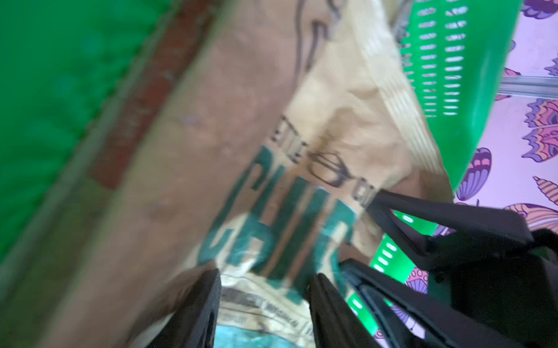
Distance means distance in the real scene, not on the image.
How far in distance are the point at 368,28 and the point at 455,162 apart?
0.16m

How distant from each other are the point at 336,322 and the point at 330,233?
34 millimetres

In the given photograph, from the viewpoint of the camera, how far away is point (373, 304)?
112 millimetres

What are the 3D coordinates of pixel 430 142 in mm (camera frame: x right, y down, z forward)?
(88, -17, 125)

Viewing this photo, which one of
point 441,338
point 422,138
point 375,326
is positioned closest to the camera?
point 441,338

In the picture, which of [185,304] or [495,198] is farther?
[495,198]

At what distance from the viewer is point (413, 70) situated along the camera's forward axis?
0.469ft

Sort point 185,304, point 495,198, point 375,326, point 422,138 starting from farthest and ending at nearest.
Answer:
point 495,198
point 375,326
point 422,138
point 185,304

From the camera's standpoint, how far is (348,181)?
101 mm

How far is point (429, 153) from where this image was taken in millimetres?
129

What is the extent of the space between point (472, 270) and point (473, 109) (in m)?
0.10

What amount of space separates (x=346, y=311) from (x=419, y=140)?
3.82 inches

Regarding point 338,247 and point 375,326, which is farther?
point 375,326

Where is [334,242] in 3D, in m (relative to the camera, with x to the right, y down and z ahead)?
(0.027, 0.031, 0.102)

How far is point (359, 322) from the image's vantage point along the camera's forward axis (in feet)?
0.23

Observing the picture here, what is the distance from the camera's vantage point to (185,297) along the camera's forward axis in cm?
7.8

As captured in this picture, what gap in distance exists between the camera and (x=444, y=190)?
14.6 centimetres

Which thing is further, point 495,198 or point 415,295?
point 495,198

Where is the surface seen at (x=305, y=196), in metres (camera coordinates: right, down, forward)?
(0.012, 0.010, 0.096)

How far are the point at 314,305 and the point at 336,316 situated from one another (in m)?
0.02

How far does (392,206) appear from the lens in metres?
0.12

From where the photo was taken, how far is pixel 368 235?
0.432 ft

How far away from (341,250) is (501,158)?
0.73 m
